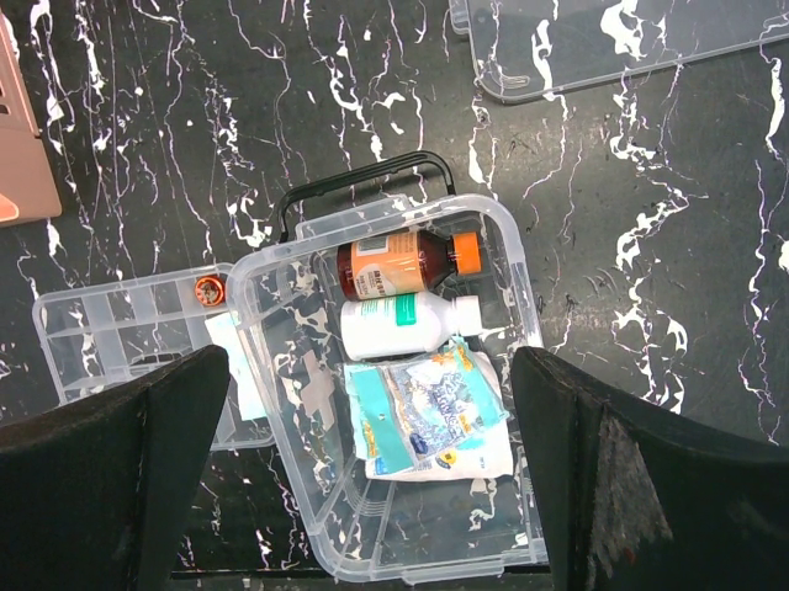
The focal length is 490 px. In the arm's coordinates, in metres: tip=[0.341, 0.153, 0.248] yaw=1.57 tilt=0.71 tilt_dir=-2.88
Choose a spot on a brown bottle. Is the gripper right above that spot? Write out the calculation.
Brown bottle: pixel (403, 261)
Where the gripper would land: (436, 269)
Gap right in the image ≈ -0.022 m
Gap up in the image ≈ 0.005 m
Image right, in the arm's axes = (cos(yaw), sin(yaw)) = (cos(1.57), sin(1.57)) = (0.001, 1.000)
Image up, in the arm's axes = (-sin(yaw), cos(yaw)) = (-1.000, 0.001)
Move = gap right × image right + gap up × image up = -0.022 × (0.001, 1.000) + 0.005 × (-1.000, 0.001) = (-0.005, -0.022) m
New position = tip + move = (0.341, 0.153) + (-0.005, -0.022) = (0.336, 0.131) m
Length of the move = √((-0.005)² + (-0.022)²) = 0.023 m
Lined up (within 0.02 m)? 0.023 ≥ 0.02, so no
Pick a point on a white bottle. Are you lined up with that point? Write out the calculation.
White bottle: pixel (412, 323)
Where the gripper would land: (436, 269)
Gap right in the image ≈ -0.016 m
Gap up in the image ≈ -0.038 m
Image right, in the arm's axes = (cos(yaw), sin(yaw)) = (cos(1.57), sin(1.57)) = (0.001, 1.000)
Image up, in the arm's axes = (-sin(yaw), cos(yaw)) = (-1.000, 0.001)
Move = gap right × image right + gap up × image up = -0.016 × (0.001, 1.000) + (-0.038) × (-1.000, 0.001) = (0.038, -0.016) m
New position = tip + move = (0.341, 0.153) + (0.038, -0.016) = (0.379, 0.137) m
Length of the move = √(0.038² + (-0.016)²) = 0.041 m
Lined up (within 0.02 m)? 0.041 ≥ 0.02, so no
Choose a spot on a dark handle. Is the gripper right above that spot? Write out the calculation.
Dark handle: pixel (313, 190)
Where the gripper would land: (436, 269)
Gap right in the image ≈ -0.071 m
Gap up in the image ≈ 0.052 m
Image right, in the arm's axes = (cos(yaw), sin(yaw)) = (cos(1.57), sin(1.57)) = (0.001, 1.000)
Image up, in the arm's axes = (-sin(yaw), cos(yaw)) = (-1.000, 0.001)
Move = gap right × image right + gap up × image up = -0.071 × (0.001, 1.000) + 0.052 × (-1.000, 0.001) = (-0.052, -0.071) m
New position = tip + move = (0.341, 0.153) + (-0.052, -0.071) = (0.289, 0.082) m
Length of the move = √((-0.052)² + (-0.071)²) = 0.088 m
Lined up (within 0.02 m)? 0.088 ≥ 0.02, so no
